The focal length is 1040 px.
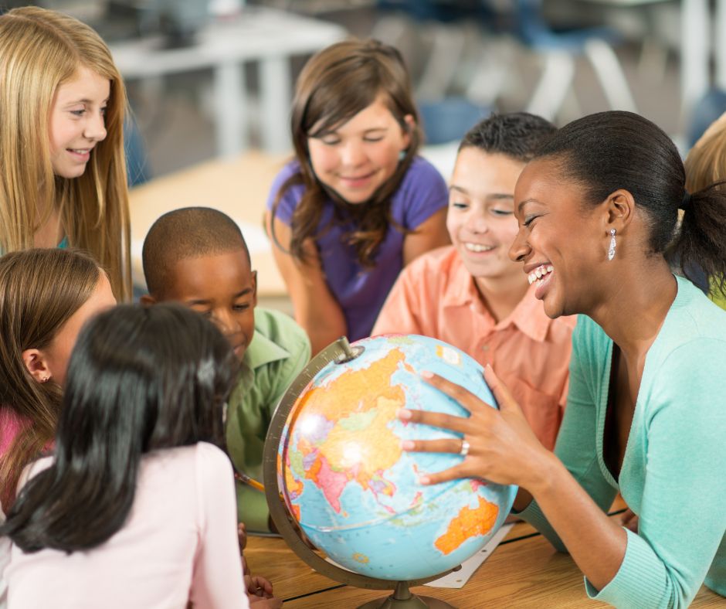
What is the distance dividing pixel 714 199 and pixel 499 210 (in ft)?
2.20

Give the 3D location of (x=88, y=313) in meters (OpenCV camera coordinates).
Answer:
(-0.51, 0.02, 1.94)

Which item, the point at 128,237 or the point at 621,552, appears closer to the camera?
the point at 621,552

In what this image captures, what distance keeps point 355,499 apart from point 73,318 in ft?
2.20

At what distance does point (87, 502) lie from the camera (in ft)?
5.01

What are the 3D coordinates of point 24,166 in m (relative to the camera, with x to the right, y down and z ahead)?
(-0.80, -0.33, 2.47)

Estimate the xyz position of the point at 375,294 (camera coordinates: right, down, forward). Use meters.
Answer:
(0.04, -0.03, 3.30)

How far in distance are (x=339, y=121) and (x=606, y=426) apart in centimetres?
130

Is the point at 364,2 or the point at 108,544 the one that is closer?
the point at 108,544

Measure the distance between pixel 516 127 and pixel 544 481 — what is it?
1066 mm

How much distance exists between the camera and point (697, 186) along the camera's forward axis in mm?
2479

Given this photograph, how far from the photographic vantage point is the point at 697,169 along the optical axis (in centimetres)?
248

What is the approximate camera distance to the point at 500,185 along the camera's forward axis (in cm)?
242

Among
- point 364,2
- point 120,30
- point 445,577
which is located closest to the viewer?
point 445,577

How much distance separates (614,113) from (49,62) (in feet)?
4.41

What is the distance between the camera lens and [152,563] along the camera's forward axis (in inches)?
61.4

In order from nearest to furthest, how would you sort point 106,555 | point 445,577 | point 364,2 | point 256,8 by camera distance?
point 106,555
point 445,577
point 256,8
point 364,2

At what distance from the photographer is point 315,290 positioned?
3.26 metres

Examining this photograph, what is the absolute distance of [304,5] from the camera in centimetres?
1174

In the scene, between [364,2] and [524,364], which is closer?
[524,364]

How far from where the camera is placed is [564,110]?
9.02m

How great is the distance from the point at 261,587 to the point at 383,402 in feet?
1.92

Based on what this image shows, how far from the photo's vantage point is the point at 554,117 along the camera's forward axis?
8.74 m
